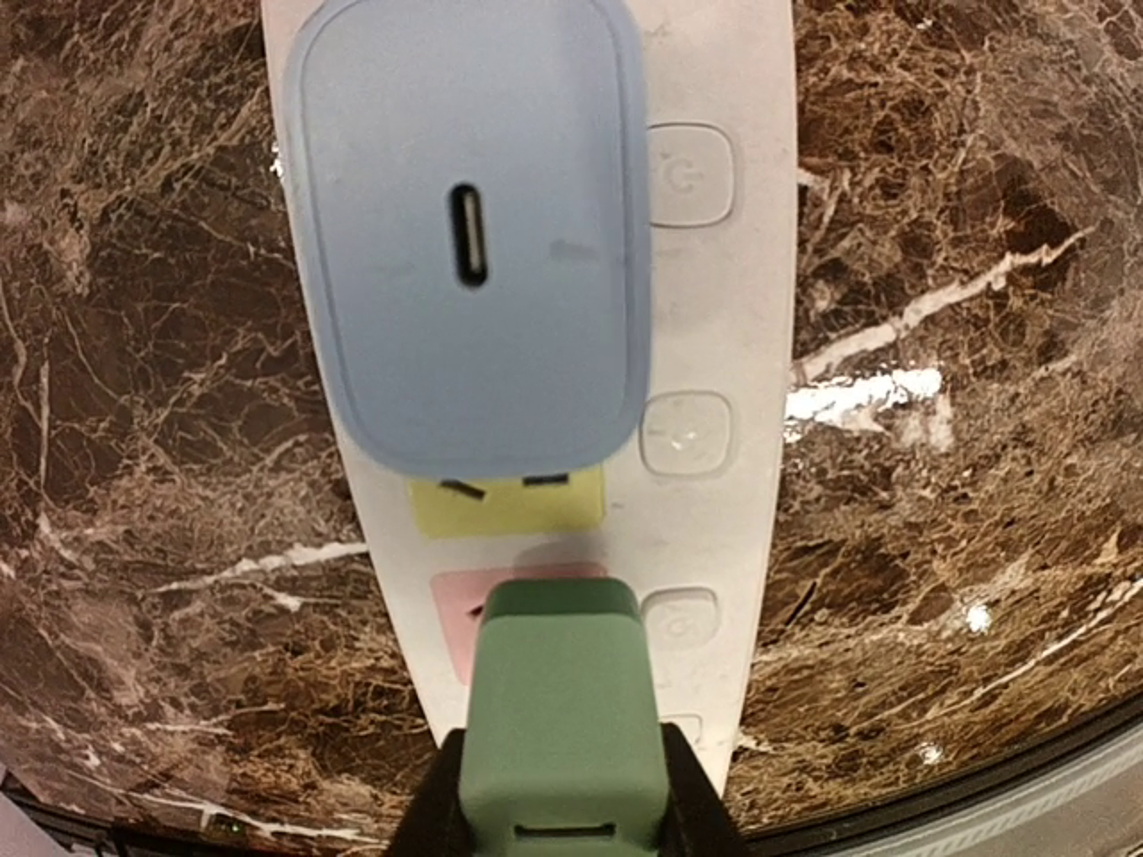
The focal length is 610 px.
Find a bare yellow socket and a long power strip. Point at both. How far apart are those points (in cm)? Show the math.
Bare yellow socket: pixel (508, 502), depth ≈ 10.5 cm
Long power strip: pixel (725, 250), depth ≈ 8.6 cm
Gap in the image plane ≈ 5.1 cm
Depth gap = 10.5 - 8.6 = 1.9 cm
Total distance = sqrt(gap in the image plane^2 + depth gap^2) = sqrt(5.1^2 + 1.9^2) = 5.4 cm
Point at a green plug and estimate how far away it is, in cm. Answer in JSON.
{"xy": [550, 686], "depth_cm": 7.8}
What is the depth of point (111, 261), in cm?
11.2
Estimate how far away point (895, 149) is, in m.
0.10
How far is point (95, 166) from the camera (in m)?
0.10
